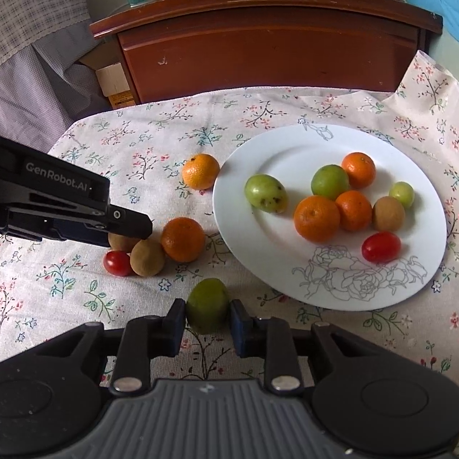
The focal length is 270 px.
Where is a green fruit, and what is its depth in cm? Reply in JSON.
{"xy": [264, 192], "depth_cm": 19.1}
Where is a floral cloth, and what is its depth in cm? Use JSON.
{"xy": [50, 287], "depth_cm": 21.0}
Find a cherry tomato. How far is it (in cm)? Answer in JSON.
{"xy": [381, 248], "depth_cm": 15.3}
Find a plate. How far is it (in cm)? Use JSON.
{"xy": [332, 276], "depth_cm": 16.0}
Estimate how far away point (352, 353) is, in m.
0.071
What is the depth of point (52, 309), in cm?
19.6
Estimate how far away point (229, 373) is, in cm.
14.5
